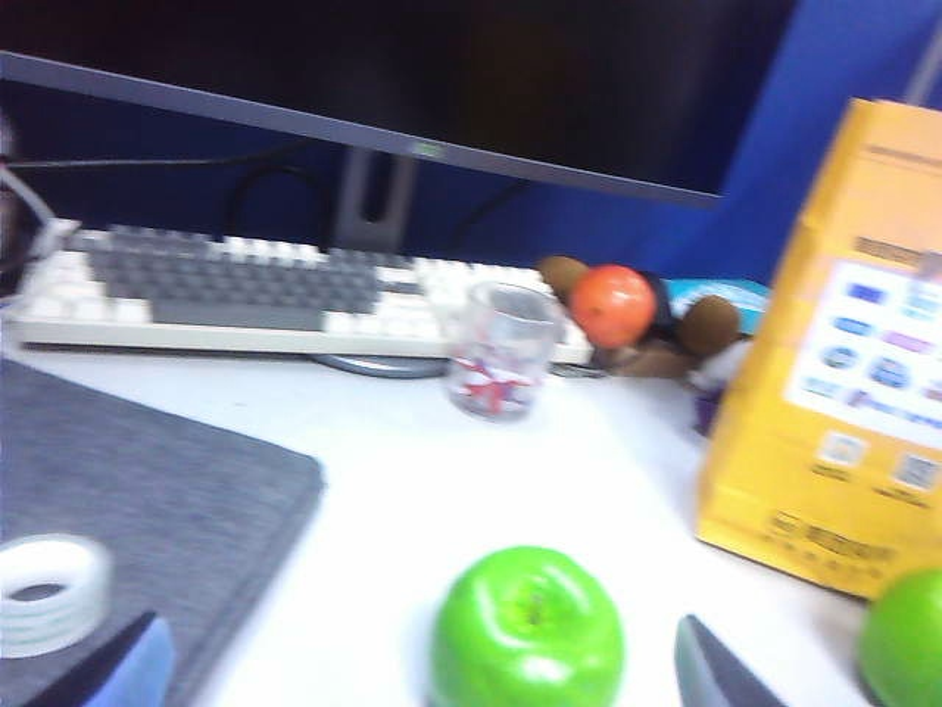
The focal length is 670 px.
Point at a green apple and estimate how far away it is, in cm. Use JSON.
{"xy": [529, 629], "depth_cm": 24.7}
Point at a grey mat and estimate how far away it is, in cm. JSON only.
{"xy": [134, 503], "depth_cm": 31.4}
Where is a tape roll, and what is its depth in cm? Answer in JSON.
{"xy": [52, 594], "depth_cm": 25.3}
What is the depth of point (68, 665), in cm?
23.6
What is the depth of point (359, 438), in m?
0.452
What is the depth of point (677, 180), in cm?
62.4
